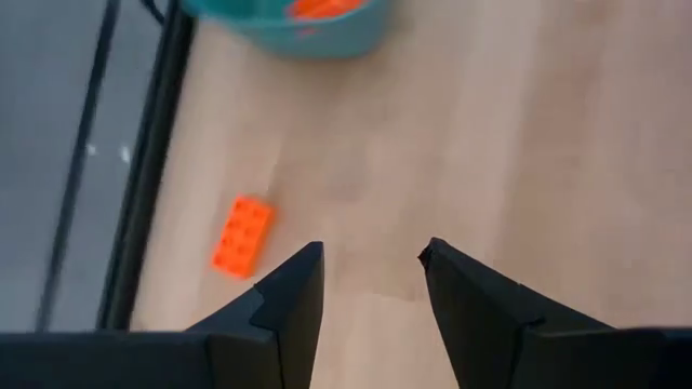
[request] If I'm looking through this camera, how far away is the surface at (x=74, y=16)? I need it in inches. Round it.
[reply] 56
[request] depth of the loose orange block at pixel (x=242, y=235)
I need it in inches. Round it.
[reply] 11
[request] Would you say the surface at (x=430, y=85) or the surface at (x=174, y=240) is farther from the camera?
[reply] surface at (x=174, y=240)
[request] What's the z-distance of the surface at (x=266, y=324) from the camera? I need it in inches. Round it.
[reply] 2
